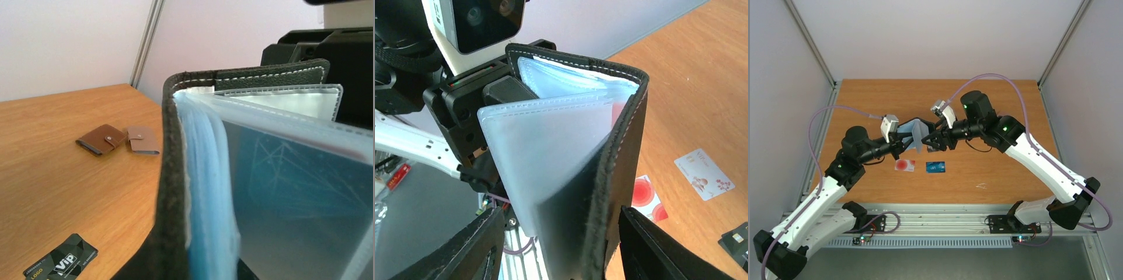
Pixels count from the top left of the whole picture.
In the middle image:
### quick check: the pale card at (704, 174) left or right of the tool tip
Right

